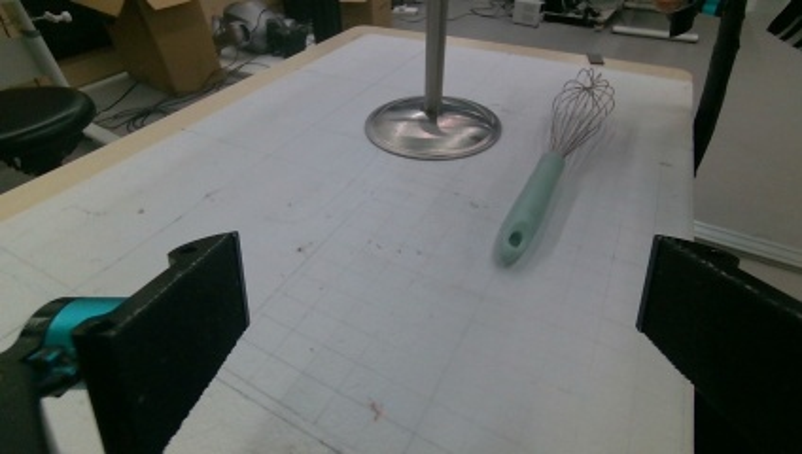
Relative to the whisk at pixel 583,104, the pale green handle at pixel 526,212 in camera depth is closer.
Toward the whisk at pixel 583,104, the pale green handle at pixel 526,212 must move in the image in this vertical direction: up.
